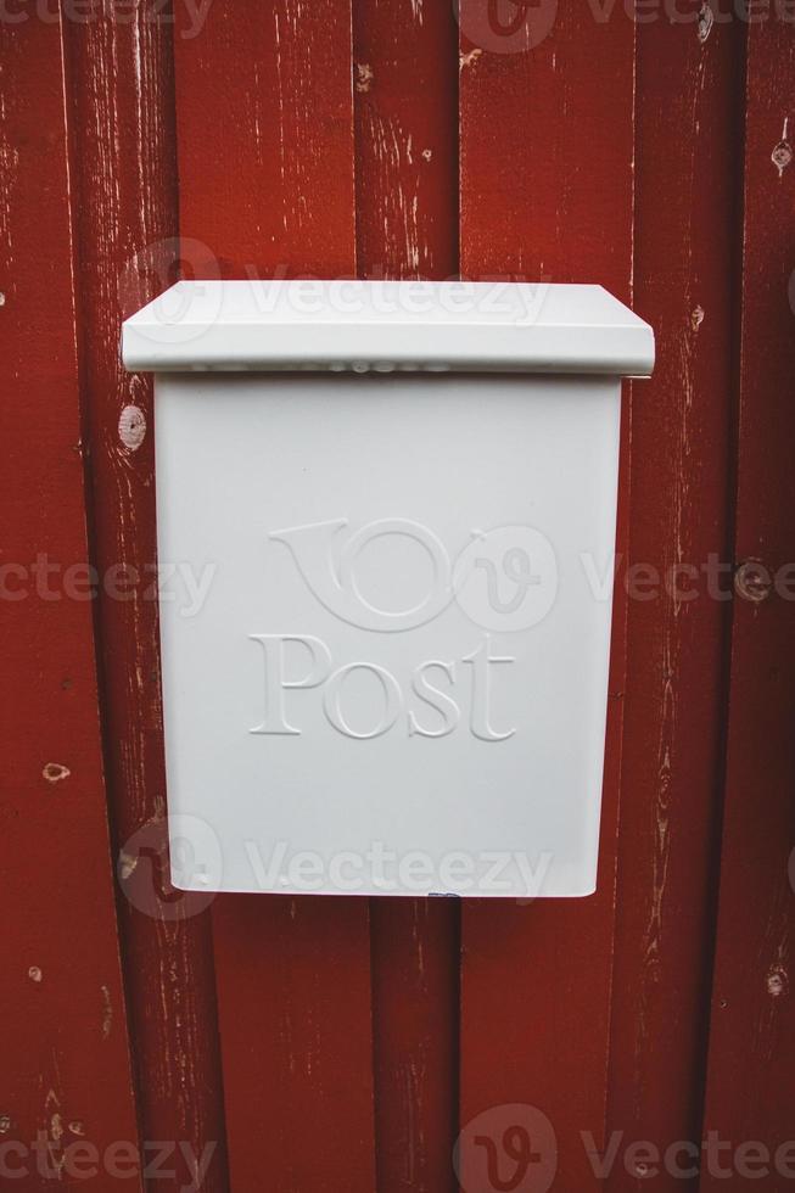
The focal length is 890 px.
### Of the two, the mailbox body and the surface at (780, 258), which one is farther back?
The surface at (780, 258), I'd say.

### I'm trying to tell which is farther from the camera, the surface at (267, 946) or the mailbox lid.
Probably the surface at (267, 946).

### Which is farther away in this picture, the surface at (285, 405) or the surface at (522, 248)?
Probably the surface at (522, 248).

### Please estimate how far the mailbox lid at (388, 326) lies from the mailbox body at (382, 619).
166 mm

